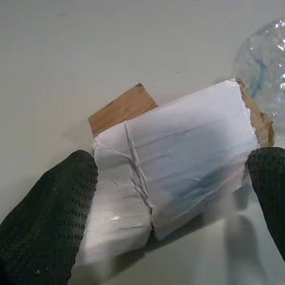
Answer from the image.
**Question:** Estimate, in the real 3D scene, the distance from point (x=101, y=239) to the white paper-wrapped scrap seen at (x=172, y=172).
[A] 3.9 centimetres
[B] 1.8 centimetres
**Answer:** [A] 3.9 centimetres

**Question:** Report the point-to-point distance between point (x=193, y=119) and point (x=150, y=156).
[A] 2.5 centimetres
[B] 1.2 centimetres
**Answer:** [A] 2.5 centimetres

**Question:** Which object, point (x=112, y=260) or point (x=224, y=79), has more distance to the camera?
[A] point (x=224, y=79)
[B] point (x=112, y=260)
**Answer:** [A] point (x=224, y=79)

